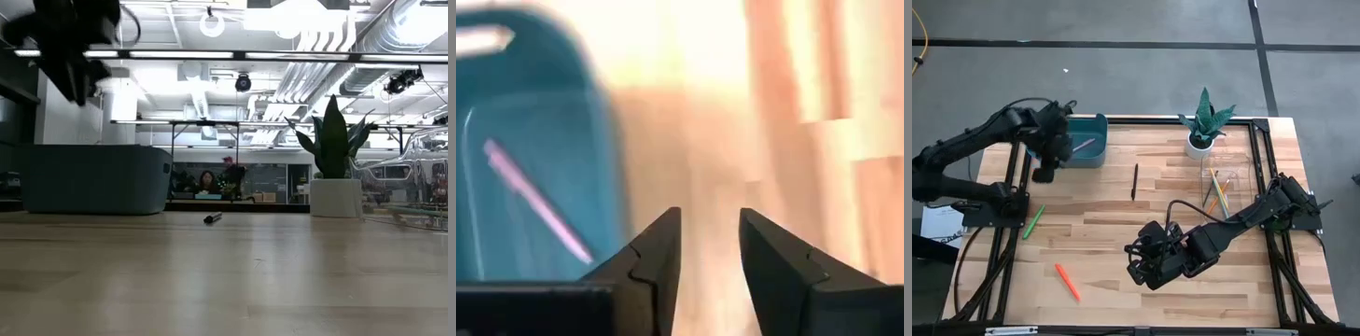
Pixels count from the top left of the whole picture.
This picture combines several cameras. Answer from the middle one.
Could you work out how far sideways the hand needs to shift to line up with the pink pen @ (536, 202)? I need it in centimetres.
Answer:
15.2 centimeters left
Camera distance of the pink pen @ (536, 202)? I need it in centimetres.
Answer:
28.2 centimeters
